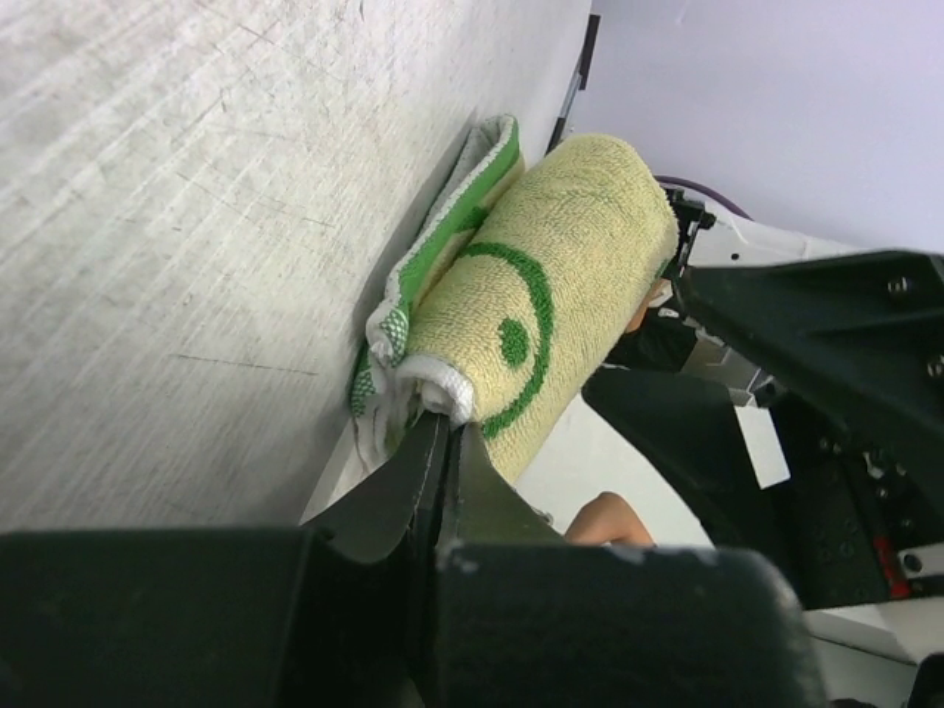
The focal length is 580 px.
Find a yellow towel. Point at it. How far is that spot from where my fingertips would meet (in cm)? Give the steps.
Where the fingertips would meet: pixel (449, 427), depth ≈ 14.9 cm
Yellow towel: pixel (542, 291), depth ≈ 15.5 cm
Forward = object depth − fingertip depth = 15.5 − 14.9 = 0.6 cm
Right of the fingertips ≈ 2.4 cm
Down from the fingertips ≈ -3.6 cm
Distance = √(forward² + right² + down²) = √(0.6² + 2.4² + (-3.6)²) = 4.4 cm
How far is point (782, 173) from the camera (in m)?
0.766
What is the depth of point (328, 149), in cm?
9.7
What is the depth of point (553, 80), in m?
0.429
